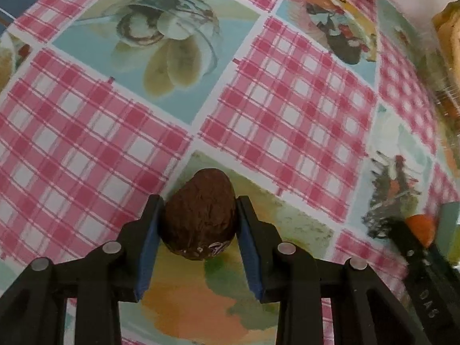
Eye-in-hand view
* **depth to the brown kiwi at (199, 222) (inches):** 3.7
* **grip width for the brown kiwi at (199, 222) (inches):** 1.6
